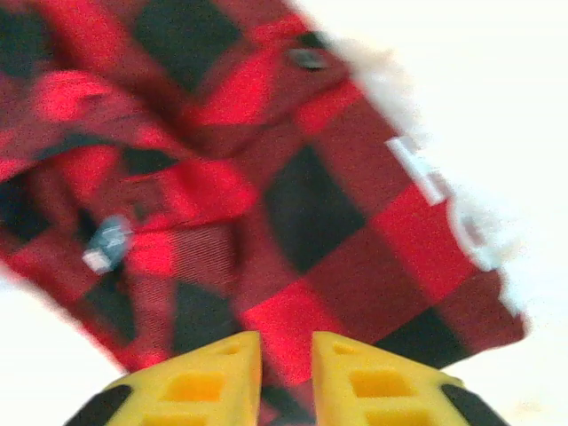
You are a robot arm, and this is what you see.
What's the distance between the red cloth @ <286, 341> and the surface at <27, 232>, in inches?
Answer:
Roughly 5.8 in.
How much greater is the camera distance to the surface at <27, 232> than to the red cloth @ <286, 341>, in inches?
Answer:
Roughly 1.4 in.
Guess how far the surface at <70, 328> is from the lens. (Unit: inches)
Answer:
Roughly 10.3 in.
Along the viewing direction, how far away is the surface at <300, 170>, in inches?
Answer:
Roughly 5.4 in.
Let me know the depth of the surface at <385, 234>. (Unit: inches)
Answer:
Roughly 5.2 in.
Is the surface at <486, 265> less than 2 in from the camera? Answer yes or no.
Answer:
No.
